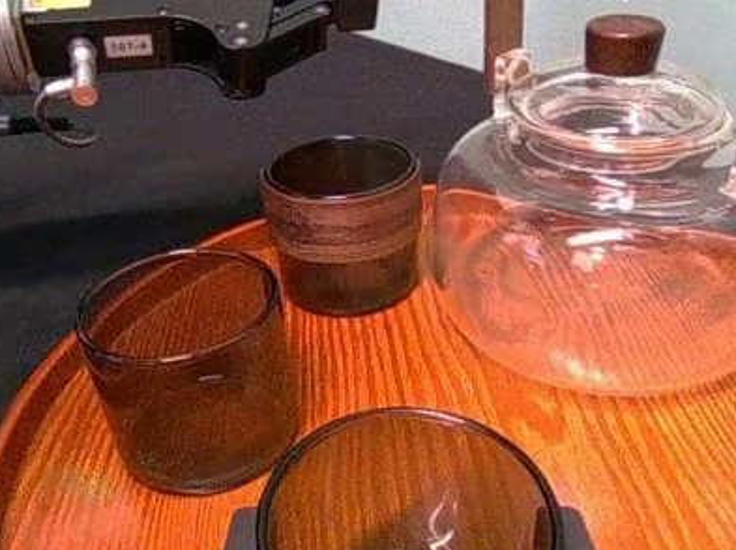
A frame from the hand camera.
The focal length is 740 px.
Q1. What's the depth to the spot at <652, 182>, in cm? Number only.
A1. 24.6

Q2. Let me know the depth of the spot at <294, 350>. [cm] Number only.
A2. 31.7

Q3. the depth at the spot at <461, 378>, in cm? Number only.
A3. 29.0

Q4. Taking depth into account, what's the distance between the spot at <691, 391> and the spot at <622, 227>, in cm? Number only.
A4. 7.4

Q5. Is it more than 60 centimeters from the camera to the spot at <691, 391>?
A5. no

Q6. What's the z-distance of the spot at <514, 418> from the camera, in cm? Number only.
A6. 26.8

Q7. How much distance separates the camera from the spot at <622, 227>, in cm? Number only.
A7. 24.7

